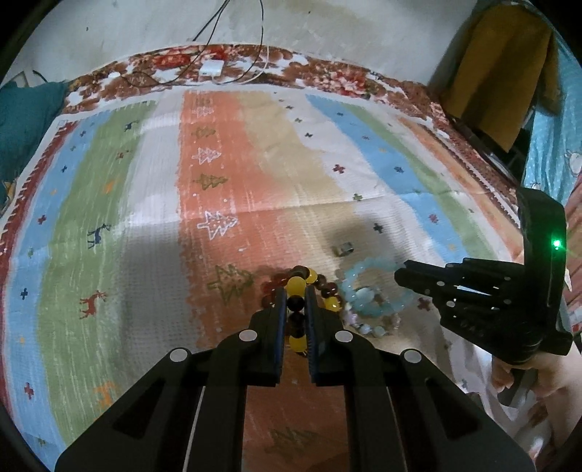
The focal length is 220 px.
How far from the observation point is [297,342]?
115mm

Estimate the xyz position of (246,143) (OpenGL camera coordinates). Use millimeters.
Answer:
(-75, 151, -323)

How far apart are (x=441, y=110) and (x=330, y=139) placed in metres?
0.93

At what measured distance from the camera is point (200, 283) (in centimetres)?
18.4

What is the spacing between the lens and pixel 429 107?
2.654ft

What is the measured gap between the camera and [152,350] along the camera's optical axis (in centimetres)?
13.5

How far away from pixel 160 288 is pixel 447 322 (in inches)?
9.02

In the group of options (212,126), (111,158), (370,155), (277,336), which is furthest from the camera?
(370,155)

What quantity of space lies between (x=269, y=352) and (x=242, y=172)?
25.3 cm

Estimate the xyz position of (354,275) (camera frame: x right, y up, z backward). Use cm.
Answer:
(6.3, -3.8, -22.7)

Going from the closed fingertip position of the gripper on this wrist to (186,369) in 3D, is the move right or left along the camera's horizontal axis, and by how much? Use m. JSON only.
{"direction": "left", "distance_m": 0.034}

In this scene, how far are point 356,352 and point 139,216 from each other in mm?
242

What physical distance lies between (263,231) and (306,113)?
0.35 meters

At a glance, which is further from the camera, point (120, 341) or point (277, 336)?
point (120, 341)

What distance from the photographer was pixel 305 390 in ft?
0.49

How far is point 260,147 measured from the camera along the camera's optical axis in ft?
1.06

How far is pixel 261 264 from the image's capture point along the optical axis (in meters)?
0.21

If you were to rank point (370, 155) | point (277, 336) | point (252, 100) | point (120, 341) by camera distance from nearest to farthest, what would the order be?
point (277, 336) < point (120, 341) < point (370, 155) < point (252, 100)

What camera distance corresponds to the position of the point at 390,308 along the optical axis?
0.696 feet

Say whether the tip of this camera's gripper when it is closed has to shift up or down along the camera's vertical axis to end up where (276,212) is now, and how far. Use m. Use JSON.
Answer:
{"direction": "up", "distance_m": 0.066}

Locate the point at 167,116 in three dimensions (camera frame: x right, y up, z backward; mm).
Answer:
(-242, 236, -327)

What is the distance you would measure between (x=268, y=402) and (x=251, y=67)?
80.9 cm

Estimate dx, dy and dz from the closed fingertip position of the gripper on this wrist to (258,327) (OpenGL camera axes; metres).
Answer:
(-0.015, -0.001, 0.045)

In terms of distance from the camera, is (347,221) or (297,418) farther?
(347,221)

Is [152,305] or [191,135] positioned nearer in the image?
[152,305]

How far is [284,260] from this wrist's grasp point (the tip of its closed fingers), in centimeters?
9.0

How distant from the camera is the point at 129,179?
8.94 inches
